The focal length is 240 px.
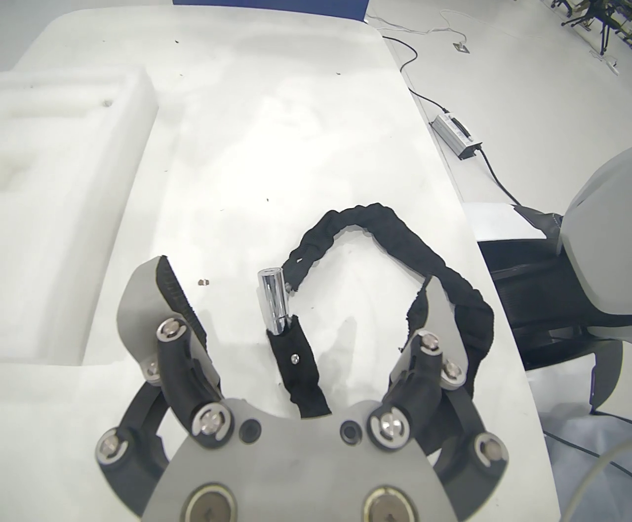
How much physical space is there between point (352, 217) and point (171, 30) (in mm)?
441

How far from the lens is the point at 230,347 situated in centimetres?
18.7

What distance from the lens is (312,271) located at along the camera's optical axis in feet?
0.728

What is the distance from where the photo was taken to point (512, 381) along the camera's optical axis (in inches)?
8.00

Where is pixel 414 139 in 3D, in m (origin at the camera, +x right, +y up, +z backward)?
(0.153, 0.173, -0.317)

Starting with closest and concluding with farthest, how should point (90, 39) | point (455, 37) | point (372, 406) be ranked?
1. point (372, 406)
2. point (90, 39)
3. point (455, 37)

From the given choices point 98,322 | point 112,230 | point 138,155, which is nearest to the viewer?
point 98,322

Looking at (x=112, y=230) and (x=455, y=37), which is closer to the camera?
(x=112, y=230)

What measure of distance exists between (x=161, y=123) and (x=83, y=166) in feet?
0.381

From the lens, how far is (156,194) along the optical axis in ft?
0.768

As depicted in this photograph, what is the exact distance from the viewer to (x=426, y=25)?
1.848 meters

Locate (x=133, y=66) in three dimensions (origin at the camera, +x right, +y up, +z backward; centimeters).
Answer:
(-18.9, 22.2, -24.3)

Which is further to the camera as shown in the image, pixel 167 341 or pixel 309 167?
pixel 309 167

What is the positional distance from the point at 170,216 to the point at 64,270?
94 mm

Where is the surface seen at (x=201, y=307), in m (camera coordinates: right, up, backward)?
(-0.084, -0.035, -0.196)

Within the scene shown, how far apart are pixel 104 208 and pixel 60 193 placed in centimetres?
3.6

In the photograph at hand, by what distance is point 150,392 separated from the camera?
0.077m

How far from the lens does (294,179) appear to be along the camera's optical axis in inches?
10.33

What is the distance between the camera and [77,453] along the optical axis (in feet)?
0.480

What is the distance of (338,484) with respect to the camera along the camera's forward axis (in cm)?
4.9

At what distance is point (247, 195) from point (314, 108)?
6.88 inches

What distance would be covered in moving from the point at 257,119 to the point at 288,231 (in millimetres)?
167

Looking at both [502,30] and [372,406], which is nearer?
[372,406]
